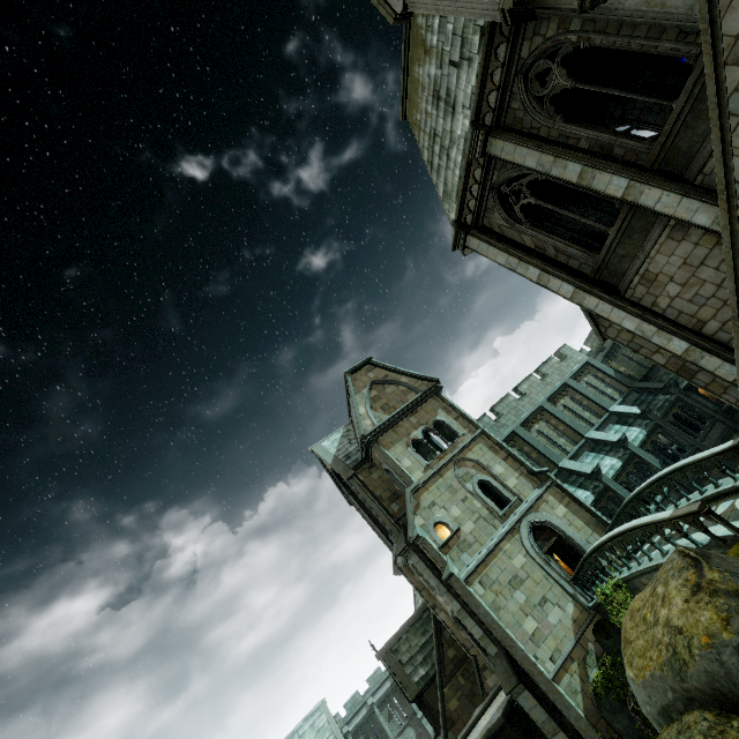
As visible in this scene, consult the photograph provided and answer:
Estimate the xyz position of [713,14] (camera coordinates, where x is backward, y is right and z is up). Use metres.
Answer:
(-5.89, 5.47, 5.66)

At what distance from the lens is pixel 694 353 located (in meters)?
10.3

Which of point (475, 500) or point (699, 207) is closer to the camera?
point (699, 207)

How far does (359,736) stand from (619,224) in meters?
56.0

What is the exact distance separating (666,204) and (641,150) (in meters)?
1.62

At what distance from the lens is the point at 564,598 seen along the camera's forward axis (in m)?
16.5

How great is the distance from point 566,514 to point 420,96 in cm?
2074

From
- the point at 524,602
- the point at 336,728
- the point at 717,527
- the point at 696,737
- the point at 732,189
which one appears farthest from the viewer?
the point at 336,728

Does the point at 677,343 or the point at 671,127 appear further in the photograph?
the point at 677,343

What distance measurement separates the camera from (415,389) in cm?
2423

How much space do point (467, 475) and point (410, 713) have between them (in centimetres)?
4080

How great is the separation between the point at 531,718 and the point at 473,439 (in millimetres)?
12384

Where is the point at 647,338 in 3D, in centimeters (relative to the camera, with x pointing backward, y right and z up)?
(-1110, 834, 92)

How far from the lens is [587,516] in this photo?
18812 mm

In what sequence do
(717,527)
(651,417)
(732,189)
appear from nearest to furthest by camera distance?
(732,189), (717,527), (651,417)

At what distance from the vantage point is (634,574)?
12.9 m

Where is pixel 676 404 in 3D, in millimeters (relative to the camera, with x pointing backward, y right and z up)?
(-24922, 20677, -2375)

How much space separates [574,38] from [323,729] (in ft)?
191

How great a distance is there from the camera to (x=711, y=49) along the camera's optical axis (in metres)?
6.04

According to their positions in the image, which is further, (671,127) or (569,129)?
(569,129)

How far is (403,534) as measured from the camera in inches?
806

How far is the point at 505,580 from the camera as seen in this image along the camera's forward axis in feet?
55.9

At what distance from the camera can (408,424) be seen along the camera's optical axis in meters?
22.8
